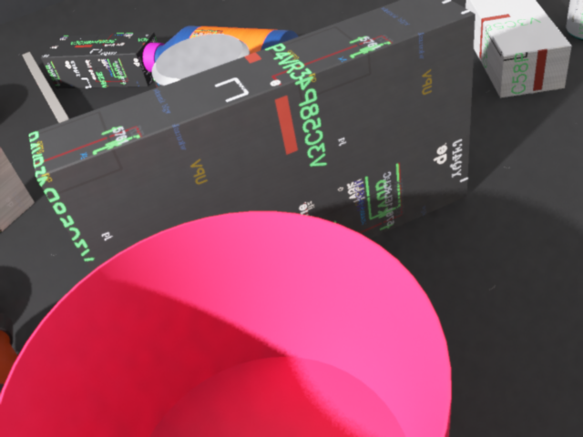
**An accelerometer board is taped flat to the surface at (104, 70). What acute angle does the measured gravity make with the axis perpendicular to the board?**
approximately 90°

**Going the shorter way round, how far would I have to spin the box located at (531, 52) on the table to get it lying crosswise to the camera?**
approximately 89°

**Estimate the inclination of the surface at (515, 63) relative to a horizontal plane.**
approximately 90°

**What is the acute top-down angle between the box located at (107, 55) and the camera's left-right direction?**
approximately 13°

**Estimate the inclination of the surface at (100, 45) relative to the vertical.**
approximately 90°

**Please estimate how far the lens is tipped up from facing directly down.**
approximately 48°

